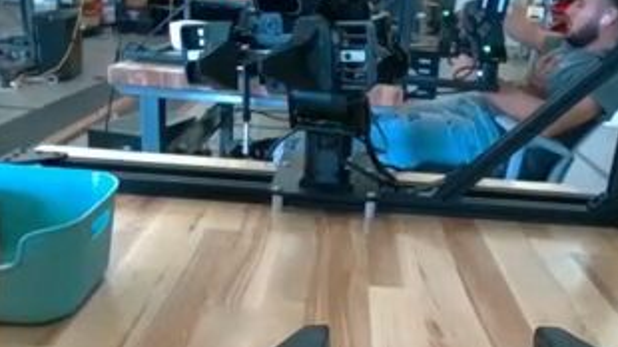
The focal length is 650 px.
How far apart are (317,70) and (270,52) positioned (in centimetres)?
4.7

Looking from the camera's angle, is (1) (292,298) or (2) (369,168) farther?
(2) (369,168)

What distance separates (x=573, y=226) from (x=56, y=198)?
55.9 centimetres

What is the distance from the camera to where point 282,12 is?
61.0 cm

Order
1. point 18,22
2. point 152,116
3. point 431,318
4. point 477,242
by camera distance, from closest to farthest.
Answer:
point 431,318
point 477,242
point 152,116
point 18,22

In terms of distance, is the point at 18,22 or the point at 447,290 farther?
the point at 18,22

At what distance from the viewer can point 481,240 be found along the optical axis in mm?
691

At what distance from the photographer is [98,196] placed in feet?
1.902

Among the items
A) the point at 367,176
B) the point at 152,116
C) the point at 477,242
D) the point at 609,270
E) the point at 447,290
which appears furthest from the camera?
the point at 152,116

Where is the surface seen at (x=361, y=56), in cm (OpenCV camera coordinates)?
(5.1, -10.6, 61.0)

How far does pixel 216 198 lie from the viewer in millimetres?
791

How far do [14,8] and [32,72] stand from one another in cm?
46.0

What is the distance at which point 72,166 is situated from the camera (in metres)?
0.831

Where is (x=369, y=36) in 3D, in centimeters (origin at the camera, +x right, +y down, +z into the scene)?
(5.8, -12.5, 61.0)

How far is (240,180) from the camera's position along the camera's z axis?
2.623ft

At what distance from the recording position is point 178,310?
511mm

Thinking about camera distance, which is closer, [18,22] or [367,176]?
[367,176]

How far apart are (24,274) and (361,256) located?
0.302 m

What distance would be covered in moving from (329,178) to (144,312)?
324mm

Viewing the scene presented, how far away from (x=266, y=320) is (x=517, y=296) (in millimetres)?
227

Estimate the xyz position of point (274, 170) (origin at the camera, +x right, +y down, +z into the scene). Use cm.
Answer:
(-4.3, -0.2, 85.4)

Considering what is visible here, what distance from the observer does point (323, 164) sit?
2.530 ft

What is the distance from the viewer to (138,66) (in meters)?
1.866
